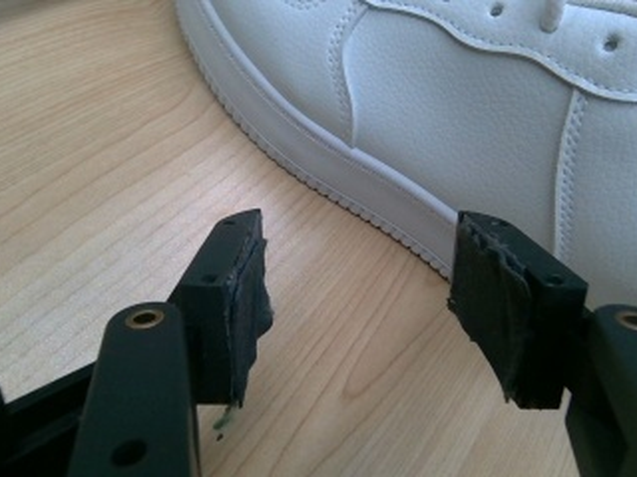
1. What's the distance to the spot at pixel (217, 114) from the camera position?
18.3 centimeters.
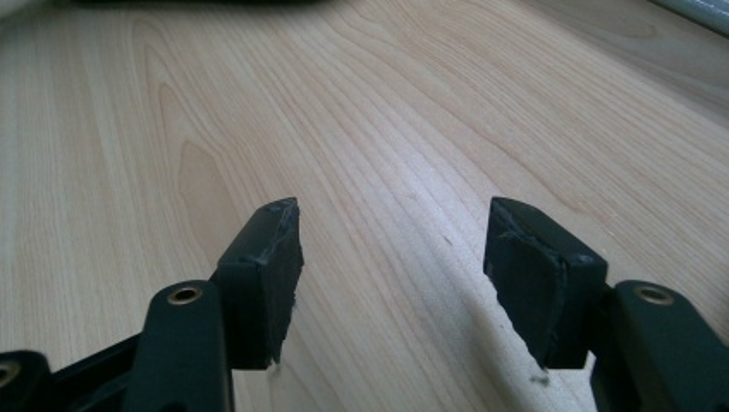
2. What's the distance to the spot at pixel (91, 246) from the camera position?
18.5 centimeters.
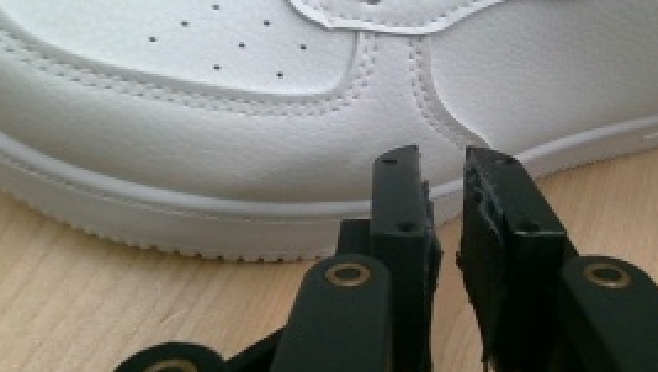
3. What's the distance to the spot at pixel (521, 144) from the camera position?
14.3 centimeters.
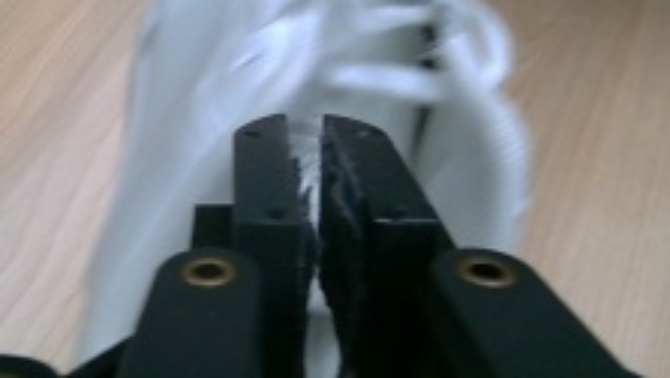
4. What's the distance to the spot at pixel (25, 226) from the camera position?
19.3 centimeters.
